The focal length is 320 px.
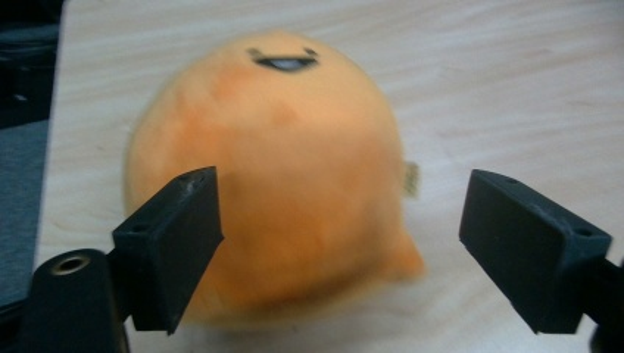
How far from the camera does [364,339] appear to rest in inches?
6.64

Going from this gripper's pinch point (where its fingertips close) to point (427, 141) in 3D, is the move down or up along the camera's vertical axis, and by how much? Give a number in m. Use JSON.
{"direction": "up", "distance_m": 0.033}

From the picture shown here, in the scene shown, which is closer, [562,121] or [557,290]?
[557,290]

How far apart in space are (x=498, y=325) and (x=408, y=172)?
0.102m

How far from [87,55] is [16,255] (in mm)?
896

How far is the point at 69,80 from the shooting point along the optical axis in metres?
0.256

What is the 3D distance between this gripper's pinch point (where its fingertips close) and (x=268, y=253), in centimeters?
5.7

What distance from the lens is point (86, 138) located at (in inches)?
8.98

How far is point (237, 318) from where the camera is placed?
6.39 inches

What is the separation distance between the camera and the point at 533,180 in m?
0.216

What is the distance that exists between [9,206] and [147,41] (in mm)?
993

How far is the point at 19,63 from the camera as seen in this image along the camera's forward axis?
1093 millimetres

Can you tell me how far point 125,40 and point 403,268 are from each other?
293 millimetres

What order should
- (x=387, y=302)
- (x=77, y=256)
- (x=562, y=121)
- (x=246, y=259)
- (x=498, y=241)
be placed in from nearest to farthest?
(x=77, y=256) < (x=498, y=241) < (x=246, y=259) < (x=387, y=302) < (x=562, y=121)

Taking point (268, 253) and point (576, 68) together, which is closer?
point (268, 253)

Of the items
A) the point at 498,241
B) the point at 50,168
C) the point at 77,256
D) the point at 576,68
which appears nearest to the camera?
the point at 77,256

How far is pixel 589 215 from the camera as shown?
0.672ft

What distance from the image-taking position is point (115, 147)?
0.737 ft

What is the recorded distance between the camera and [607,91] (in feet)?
0.846

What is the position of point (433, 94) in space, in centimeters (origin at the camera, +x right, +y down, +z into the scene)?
(9.6, -6.5, 25.2)

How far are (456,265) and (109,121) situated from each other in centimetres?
25.8

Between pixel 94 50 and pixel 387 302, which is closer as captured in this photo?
pixel 387 302

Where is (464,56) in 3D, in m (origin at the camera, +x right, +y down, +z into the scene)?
(0.132, -0.104, 0.275)

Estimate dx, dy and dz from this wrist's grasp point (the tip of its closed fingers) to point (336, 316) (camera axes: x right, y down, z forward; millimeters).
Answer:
(4, 69, 60)

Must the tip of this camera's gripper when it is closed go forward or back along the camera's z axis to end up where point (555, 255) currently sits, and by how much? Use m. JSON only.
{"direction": "back", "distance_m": 0.046}

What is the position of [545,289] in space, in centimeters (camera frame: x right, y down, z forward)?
(5.2, 2.5, 7.1)

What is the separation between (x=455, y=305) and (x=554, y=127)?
6.37 inches
